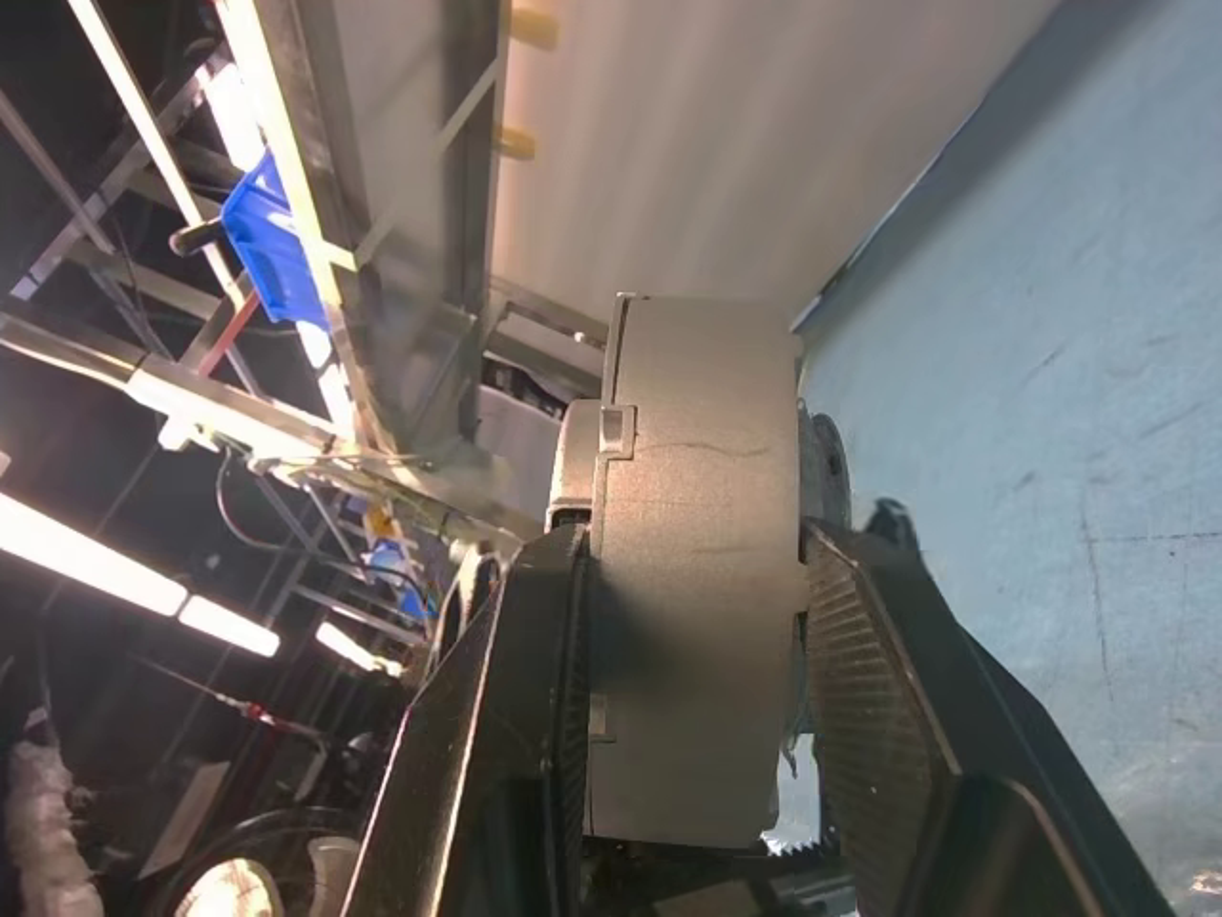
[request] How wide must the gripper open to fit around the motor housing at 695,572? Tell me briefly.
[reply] Just about 25 mm.
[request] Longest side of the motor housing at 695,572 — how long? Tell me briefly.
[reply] close to 76 mm
